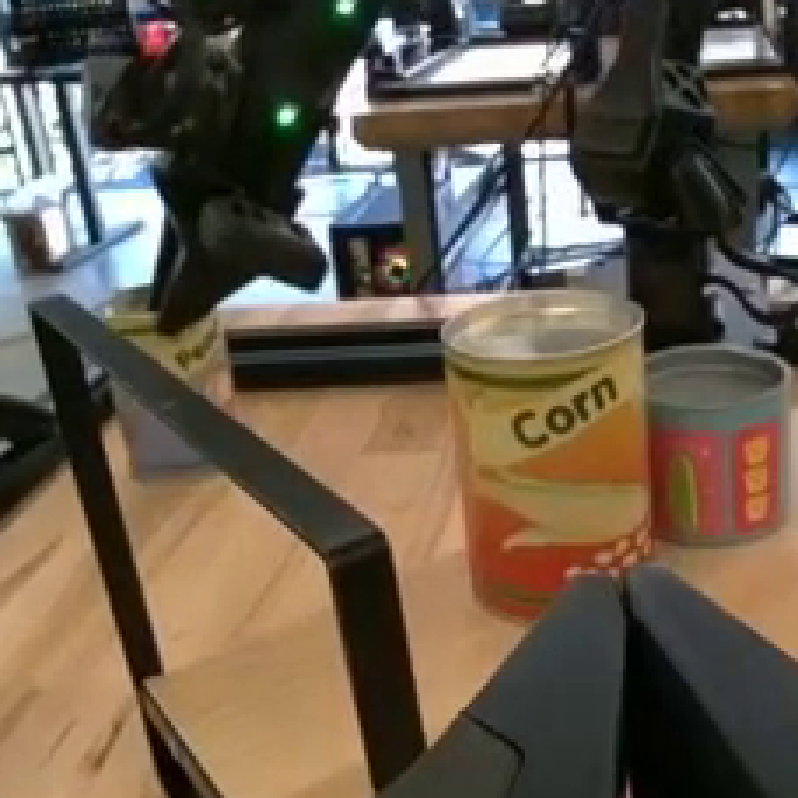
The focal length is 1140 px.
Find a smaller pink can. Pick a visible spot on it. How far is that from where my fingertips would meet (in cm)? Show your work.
Where the fingertips would meet: at (613, 619), depth ~ 11.0 cm
Smaller pink can: at (715, 446), depth ~ 42.0 cm
Ahead = object depth - fingertip depth = 42.0 - 11.0 = 31.0 cm
Right of the fingertips ~ 6.7 cm
Down from the fingertips ~ -1.0 cm
Distance = sqrt(ahead**2 + right**2 + down**2) = sqrt(31.0**2 + 6.7**2 + (-1.0)**2) = 31.7 cm
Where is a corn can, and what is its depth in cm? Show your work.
Pixel: (551, 446)
Opposite edges: (456, 459), (644, 447)
Span in pixels = sqrt((644 - 456)**2 + (459 - 447)**2) = 188 px
True span ~ 6.3 cm
Depth = focal length * true span / span in pixels = 1140 * 6.3 / 188 = 38.2 cm
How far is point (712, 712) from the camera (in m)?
0.075
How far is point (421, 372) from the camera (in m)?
0.737
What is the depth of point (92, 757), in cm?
41.5
